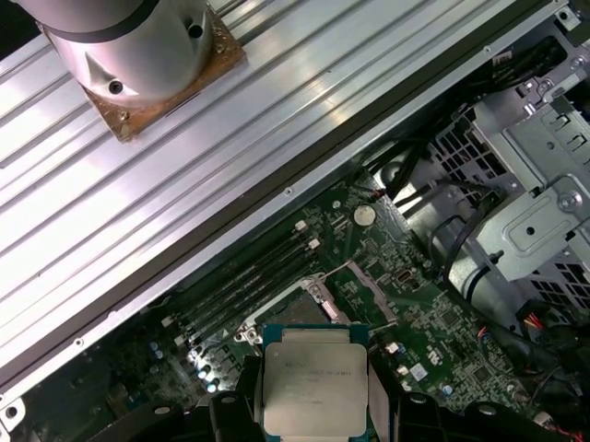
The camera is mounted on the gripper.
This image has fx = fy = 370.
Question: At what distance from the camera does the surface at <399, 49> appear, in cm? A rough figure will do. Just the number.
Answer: 38

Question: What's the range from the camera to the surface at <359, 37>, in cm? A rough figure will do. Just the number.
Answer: 38

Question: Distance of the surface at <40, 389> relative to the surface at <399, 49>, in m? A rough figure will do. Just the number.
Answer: 0.42

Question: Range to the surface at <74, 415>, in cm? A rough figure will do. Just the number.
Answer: 24

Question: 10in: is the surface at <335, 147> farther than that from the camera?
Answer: No

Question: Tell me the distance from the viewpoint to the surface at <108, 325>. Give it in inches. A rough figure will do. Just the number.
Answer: 8

